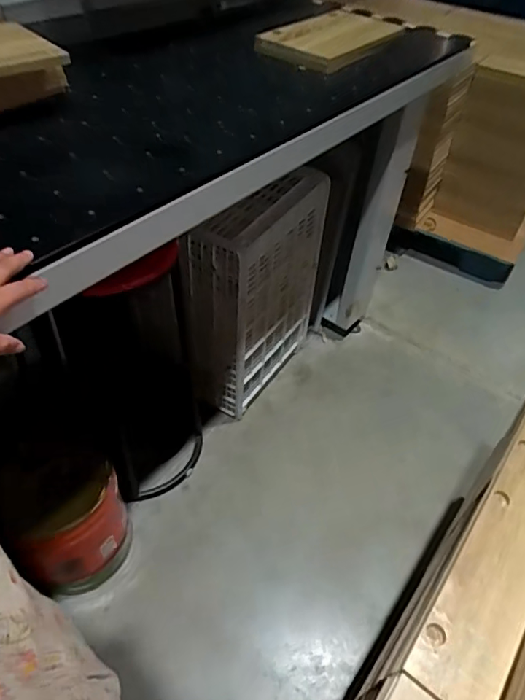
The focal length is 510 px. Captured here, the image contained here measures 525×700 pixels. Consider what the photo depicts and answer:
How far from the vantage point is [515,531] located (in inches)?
28.90

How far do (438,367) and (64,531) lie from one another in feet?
4.169

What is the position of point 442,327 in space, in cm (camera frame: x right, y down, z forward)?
(75.6, -9.4, 212.4)

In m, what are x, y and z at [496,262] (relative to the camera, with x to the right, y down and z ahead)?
(0.987, -0.370, 2.126)

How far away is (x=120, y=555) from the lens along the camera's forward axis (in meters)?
1.216

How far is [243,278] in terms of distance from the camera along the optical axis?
120.9 centimetres

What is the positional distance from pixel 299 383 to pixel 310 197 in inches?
24.55

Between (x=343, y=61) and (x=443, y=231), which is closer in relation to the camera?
(x=343, y=61)

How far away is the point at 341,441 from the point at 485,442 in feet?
1.369

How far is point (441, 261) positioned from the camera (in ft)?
7.198

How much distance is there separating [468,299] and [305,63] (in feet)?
4.274

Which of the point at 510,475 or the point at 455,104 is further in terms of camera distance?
the point at 455,104

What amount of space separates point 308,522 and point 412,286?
119.5cm

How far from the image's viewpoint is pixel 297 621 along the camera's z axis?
1.208 metres

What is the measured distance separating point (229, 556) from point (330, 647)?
32.4 cm

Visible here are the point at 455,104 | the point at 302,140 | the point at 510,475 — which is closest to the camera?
the point at 510,475

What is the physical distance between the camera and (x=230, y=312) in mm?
1375

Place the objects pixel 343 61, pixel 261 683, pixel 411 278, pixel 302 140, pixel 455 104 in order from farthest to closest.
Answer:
pixel 411 278
pixel 455 104
pixel 343 61
pixel 261 683
pixel 302 140

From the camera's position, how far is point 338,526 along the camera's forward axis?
1378 millimetres

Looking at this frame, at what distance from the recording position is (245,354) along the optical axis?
139.9 centimetres

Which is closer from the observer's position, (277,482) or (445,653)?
(445,653)

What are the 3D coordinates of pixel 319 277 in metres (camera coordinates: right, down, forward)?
(0.195, -0.250, 1.743)

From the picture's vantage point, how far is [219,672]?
1.107 m
